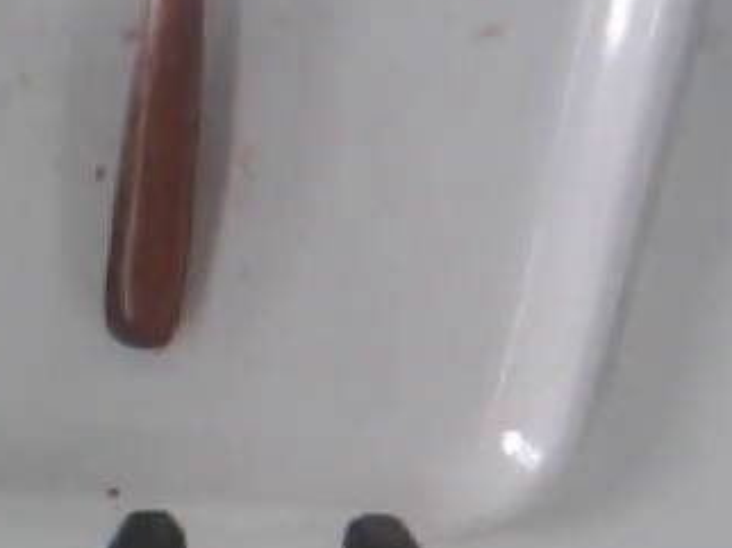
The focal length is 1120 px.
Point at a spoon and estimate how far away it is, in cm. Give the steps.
Pixel: (164, 153)
Edges: (130, 96), (198, 104)
Span in the image = sqrt((198 - 130)^2 + (104 - 96)^2) = 68 px
Physical span: about 1.3 cm
Depth = focal length * physical span / span in the image = 1120 * 1.3 / 68 = 21.4 cm
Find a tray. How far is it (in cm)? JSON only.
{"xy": [626, 153], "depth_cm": 22.5}
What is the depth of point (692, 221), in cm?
23.0
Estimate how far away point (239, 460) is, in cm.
24.0
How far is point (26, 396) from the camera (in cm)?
23.4
